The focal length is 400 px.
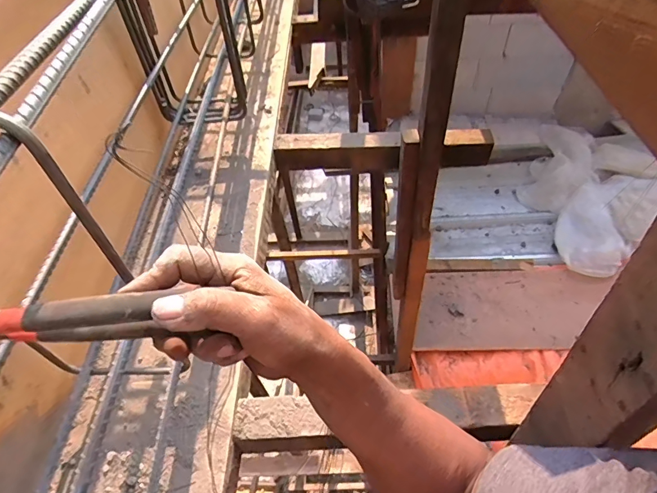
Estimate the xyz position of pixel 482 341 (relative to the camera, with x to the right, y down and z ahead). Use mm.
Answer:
(617, 379, 1609)

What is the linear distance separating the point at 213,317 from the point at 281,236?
259.2 cm

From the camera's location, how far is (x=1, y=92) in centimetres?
29.8

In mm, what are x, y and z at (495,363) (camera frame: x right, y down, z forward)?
(647, 449, 1557)

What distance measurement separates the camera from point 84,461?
0.978 ft

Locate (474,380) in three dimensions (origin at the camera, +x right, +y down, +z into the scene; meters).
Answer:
(0.546, 0.500, 1.509)

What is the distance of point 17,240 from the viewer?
0.442 m

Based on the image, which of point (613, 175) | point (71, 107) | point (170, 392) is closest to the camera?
point (170, 392)

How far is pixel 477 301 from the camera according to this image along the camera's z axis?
1.699 m

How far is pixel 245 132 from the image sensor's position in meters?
0.867

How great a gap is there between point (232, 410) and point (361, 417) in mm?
252

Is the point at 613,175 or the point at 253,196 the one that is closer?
the point at 253,196

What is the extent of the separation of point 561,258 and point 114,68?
1807 mm

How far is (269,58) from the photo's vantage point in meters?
1.061

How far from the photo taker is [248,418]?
507 millimetres

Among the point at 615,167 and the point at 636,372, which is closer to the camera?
the point at 636,372

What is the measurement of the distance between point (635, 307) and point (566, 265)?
1680 millimetres

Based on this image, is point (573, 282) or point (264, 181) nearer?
point (264, 181)

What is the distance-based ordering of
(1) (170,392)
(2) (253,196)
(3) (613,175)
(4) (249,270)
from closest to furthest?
(4) (249,270), (1) (170,392), (2) (253,196), (3) (613,175)

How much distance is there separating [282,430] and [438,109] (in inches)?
21.51

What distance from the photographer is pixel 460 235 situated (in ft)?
6.529

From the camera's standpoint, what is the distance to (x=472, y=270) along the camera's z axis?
181.9 cm

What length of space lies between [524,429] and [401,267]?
0.642 m
